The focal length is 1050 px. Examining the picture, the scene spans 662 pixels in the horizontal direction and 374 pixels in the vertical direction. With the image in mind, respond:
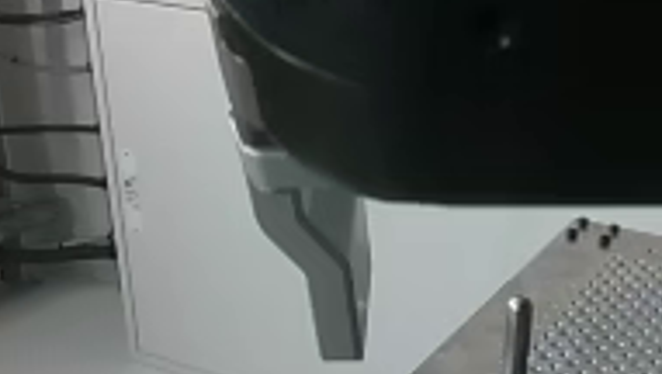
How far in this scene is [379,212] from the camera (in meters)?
1.646

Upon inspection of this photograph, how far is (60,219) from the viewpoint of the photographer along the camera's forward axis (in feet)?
7.622

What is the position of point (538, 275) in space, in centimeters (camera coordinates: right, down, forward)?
(16.7, 7.1, 83.6)

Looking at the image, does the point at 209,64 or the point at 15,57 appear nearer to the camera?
the point at 209,64

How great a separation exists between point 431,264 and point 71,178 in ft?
3.019

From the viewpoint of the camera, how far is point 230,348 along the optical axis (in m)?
1.916

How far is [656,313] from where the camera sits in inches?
30.39

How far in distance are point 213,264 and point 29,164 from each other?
59.9 centimetres

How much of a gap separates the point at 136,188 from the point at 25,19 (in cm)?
47.2

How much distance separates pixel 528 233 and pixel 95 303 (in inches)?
43.89

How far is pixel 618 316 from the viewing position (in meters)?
0.769

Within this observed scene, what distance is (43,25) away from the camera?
7.083 ft

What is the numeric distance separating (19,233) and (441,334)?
1.036 meters

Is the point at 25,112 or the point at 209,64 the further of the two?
the point at 25,112

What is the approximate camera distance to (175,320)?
1968 mm

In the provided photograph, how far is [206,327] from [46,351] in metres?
0.376

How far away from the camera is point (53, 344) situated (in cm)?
213.1

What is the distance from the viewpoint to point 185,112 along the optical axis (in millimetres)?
1781

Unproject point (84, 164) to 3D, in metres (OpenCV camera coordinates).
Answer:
(-0.493, -0.041, 2.241)

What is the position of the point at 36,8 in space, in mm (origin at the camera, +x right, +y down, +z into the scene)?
(-560, -339, 2177)
